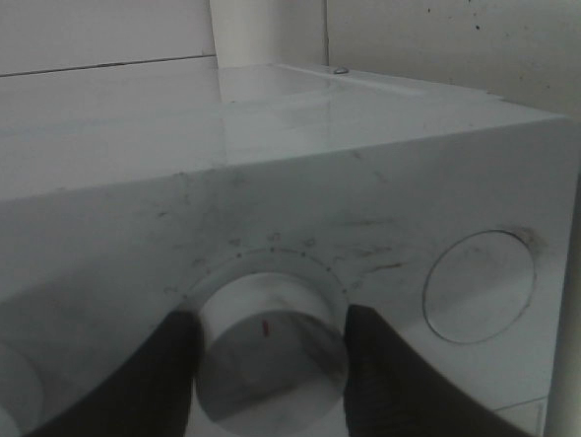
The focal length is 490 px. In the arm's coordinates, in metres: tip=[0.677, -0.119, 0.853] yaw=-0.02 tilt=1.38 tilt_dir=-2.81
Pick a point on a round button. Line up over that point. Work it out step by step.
Round button: at (478, 286)
Where the gripper would land: (266, 345)
Error right in the image ≈ -0.008 m, ignoring height (the point only appears right of the landing spot because of the viewpoint)
Error up in the image ≈ -0.001 m
Image right, in the arm's axes = (cos(yaw), sin(yaw)) = (cos(-0.02), sin(-0.02)) = (1.000, -0.020)
Image up, in the arm's axes = (-sin(yaw), cos(yaw)) = (0.020, 1.000)
Move = error right · image right + error up · image up = -0.008 · (1.000, -0.020) + (-0.001) · (0.020, 1.000) = (-0.008, -0.001) m
New position = tip + move = (0.677, -0.119) + (-0.008, -0.001) = (0.669, -0.120) m
Distance to move = √((-0.008)² + (-0.001)²) = 0.008 m
Lined up already (within 0.02 m)? 0.008 < 0.02, so yes
